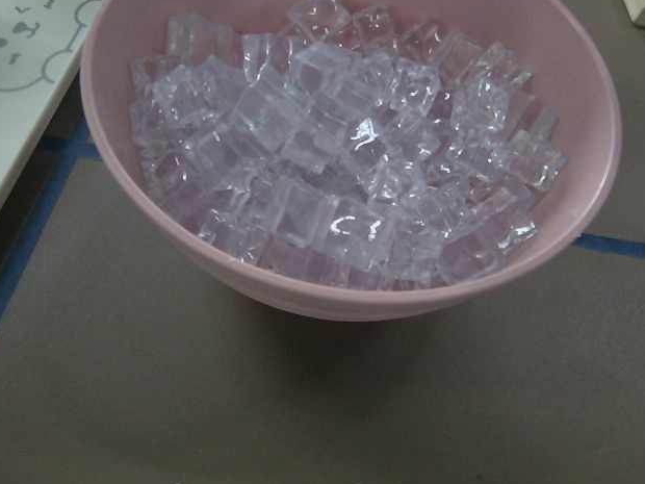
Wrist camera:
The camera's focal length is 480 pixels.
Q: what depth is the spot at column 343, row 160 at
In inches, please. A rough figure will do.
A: Around 8 inches.
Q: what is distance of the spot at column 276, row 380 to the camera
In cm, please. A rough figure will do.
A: Maybe 22 centimetres.
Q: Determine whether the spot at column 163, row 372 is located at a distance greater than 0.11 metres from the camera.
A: yes
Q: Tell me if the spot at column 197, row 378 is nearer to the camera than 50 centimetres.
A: yes
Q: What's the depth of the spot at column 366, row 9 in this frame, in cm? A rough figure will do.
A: Roughly 25 centimetres.
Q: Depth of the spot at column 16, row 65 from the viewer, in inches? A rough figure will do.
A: The depth is 11 inches.
